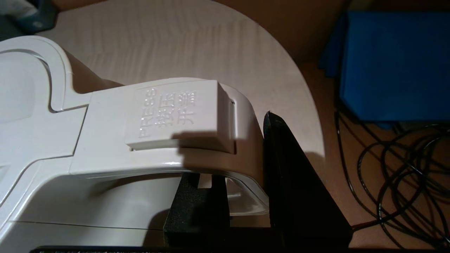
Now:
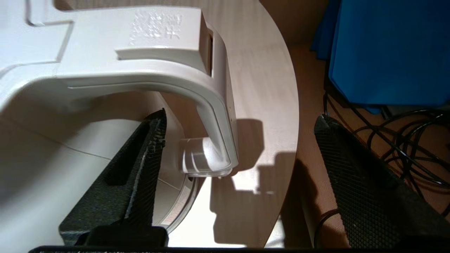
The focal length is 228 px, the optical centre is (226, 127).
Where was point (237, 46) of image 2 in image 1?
[260, 86]
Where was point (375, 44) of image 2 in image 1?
[384, 64]
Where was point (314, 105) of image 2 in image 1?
[326, 123]
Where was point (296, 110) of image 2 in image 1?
[320, 147]
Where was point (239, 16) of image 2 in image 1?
[259, 56]
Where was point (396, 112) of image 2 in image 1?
[407, 127]
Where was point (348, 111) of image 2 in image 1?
[359, 128]
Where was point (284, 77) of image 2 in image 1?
[307, 115]
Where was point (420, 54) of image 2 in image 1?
[428, 72]
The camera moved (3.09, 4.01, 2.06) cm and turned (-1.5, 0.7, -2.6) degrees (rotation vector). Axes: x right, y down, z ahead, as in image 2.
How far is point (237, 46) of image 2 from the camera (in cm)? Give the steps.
In image 1: (260, 86)
Lens distortion: small
Without the rotation = (260, 86) rotated by (1.5, -0.7, 2.6) degrees = (259, 81)
Parallax in y = 81 − 46 = 35 px
Pixels from centre = 81 − 127 = -46 px
Depth = (focal length × move down − pixels from centre × move ahead) / parallax = (228 × 4.01 − (-46) × 2.06) / 35 = (914.28 − (-94.76)) / 35 = 1009.04 / 35 = 28.8 cm
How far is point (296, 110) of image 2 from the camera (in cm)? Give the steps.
In image 1: (320, 147)
Lens distortion: small
Without the rotation = (320, 147) rotated by (1.5, -0.7, 2.6) degrees = (316, 145)
Parallax in y = 145 − 110 = 35 px
Pixels from centre = 145 − 127 = 18 px
Depth = (focal length × move down − pixels from centre × move ahead) / parallax = (228 × 4.01 − 18 × 2.06) / 35 = (914.28 − 37.08) / 35 = 877.2 / 35 = 25.1 cm
